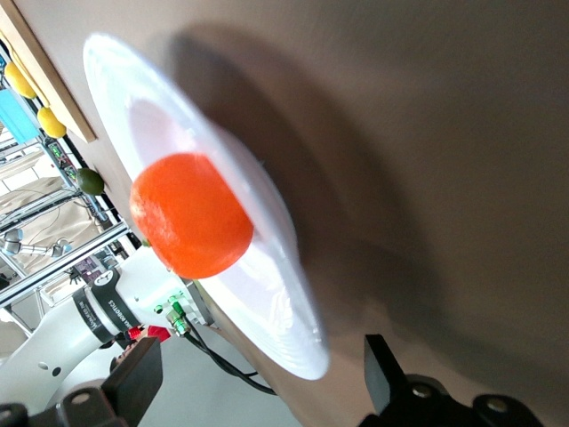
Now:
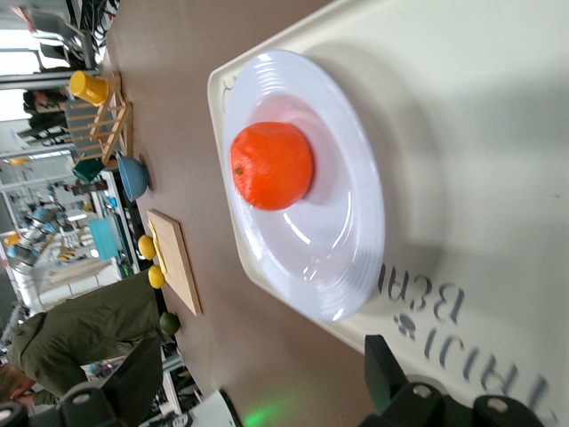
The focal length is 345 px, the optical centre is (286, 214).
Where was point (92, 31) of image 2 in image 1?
out of view
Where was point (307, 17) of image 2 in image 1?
out of view
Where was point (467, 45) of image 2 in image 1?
out of view
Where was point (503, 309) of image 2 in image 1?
out of view
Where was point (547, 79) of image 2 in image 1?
out of view
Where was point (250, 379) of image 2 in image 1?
hidden
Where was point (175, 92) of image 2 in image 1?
out of view
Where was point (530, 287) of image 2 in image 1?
out of view
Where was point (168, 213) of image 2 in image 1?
out of view
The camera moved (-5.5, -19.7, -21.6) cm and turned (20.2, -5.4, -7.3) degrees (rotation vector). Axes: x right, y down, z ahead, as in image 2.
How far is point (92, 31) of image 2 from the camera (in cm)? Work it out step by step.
Match in image 1: out of view, so can't triangulate
Depth by eye ≈ 99.7 cm
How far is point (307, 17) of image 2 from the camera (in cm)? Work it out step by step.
Match in image 1: out of view, so can't triangulate
Depth by eye ≈ 25.1 cm
